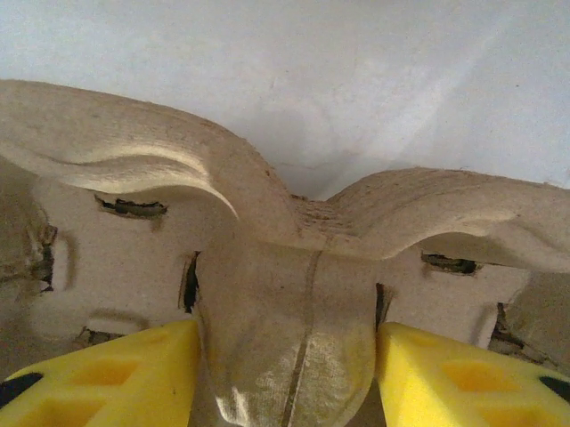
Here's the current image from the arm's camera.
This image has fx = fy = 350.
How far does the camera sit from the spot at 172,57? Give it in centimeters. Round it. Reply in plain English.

In camera coordinates, the spot at 172,57 has a depth of 14 cm.

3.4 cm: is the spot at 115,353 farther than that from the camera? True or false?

true

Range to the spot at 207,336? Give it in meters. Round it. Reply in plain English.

The spot at 207,336 is at a depth of 0.09 m.

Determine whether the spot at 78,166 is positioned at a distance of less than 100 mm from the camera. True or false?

true

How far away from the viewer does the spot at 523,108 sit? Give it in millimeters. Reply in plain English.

The range from the camera to the spot at 523,108 is 150 mm.

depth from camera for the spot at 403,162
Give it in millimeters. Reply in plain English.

In camera coordinates, the spot at 403,162 has a depth of 153 mm.

